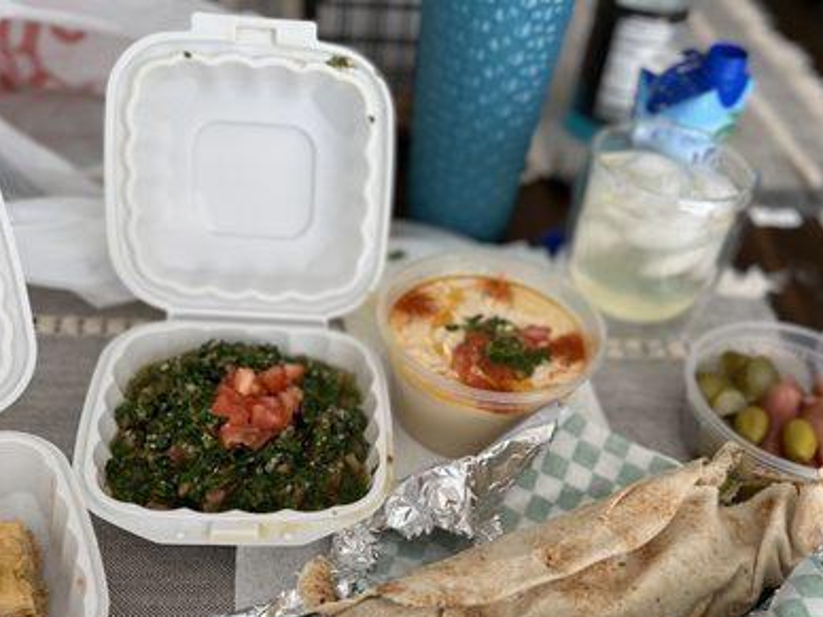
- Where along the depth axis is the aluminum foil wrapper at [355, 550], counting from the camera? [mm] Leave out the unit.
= 500
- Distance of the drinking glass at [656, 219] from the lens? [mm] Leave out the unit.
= 623
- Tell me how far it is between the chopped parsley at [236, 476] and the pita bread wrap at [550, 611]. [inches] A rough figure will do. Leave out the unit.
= 6
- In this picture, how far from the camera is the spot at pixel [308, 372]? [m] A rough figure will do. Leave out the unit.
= 0.58
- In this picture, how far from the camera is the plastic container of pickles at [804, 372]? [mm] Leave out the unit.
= 629
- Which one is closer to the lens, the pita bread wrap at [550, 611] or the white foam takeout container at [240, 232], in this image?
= pita bread wrap
